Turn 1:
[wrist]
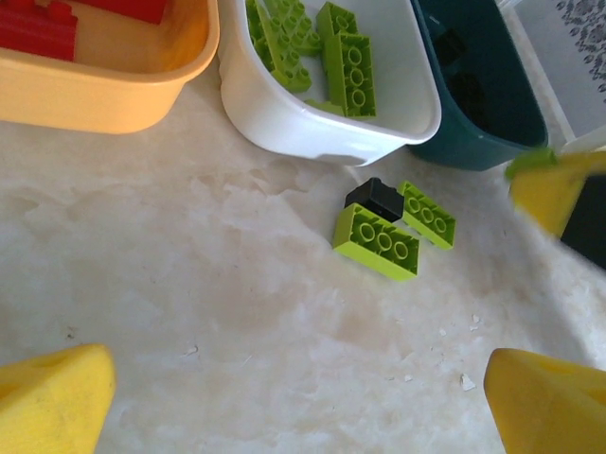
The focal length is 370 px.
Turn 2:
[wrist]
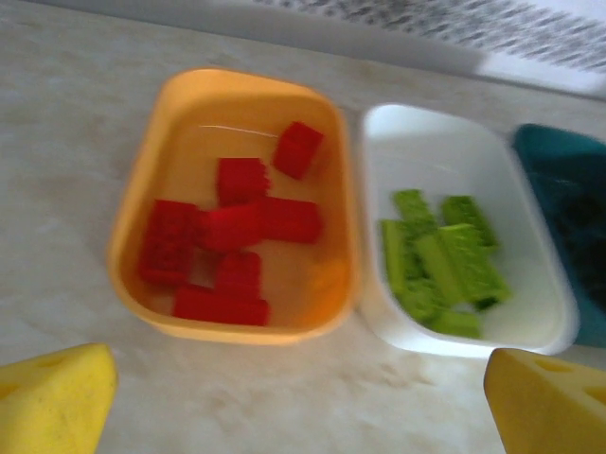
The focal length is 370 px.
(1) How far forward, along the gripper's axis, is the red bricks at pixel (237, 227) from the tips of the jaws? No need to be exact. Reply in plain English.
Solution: Around 7 in to go.
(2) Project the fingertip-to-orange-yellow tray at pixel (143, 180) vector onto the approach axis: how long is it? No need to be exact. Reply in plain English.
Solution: Around 7 in to go.
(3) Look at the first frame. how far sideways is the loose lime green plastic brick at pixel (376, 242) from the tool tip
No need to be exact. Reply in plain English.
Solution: That's 2 in to the right.
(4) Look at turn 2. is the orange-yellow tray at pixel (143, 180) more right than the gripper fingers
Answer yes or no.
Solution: no
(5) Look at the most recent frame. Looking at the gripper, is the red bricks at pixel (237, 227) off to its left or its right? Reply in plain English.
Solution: The red bricks at pixel (237, 227)? left.
